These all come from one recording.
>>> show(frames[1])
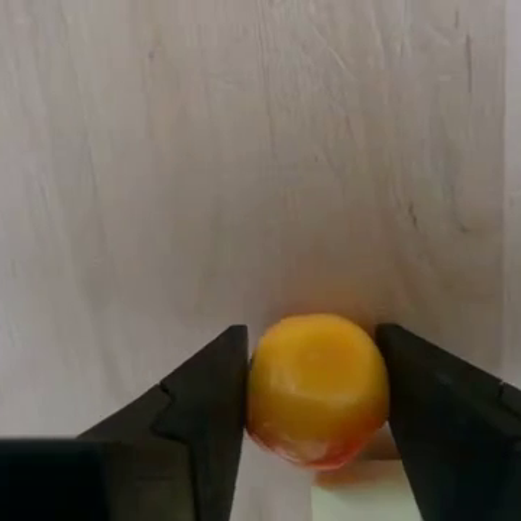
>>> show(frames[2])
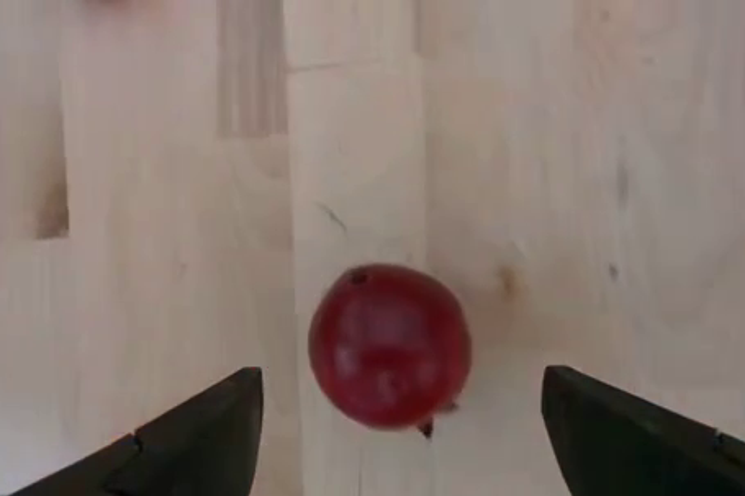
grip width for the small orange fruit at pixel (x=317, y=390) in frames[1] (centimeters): 2.7
